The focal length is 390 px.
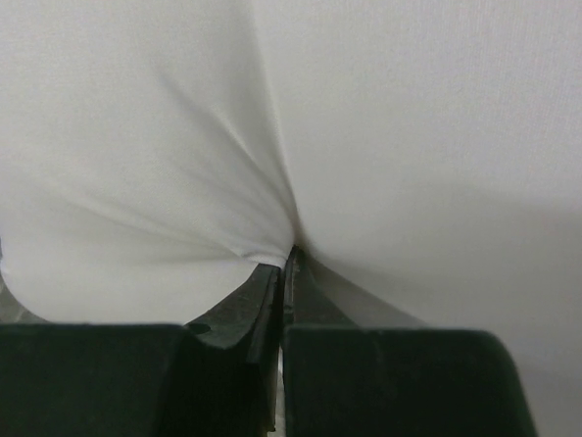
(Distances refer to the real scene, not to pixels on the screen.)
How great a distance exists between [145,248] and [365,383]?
153mm

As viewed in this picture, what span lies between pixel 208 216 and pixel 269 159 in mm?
35

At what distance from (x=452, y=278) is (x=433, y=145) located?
4.4cm

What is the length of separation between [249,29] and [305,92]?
0.082ft

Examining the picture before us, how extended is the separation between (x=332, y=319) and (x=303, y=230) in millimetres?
59

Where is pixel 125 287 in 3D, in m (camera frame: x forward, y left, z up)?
(0.183, 0.078, -0.033)

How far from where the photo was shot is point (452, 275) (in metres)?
0.121

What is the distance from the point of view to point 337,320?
3.16 inches

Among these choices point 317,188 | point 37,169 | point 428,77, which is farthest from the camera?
point 37,169

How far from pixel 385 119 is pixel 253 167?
4.9cm

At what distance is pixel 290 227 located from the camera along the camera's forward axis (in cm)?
14.0

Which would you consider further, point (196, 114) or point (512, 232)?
point (196, 114)

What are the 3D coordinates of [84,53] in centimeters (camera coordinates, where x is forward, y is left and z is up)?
(13.5, 7.3, 5.8)

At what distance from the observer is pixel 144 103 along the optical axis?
135 mm

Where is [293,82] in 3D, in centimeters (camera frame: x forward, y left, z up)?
(11.5, -0.1, 4.1)

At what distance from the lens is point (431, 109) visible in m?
0.103

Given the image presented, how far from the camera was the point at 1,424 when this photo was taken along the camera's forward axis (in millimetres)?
30

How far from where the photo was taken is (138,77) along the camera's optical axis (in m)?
0.132

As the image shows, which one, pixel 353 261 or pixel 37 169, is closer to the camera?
pixel 353 261

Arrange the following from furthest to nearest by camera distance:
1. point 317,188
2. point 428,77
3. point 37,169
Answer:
point 37,169 > point 317,188 > point 428,77

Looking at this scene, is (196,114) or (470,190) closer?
(470,190)

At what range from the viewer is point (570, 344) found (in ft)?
0.385

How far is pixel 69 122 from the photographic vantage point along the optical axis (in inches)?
5.92
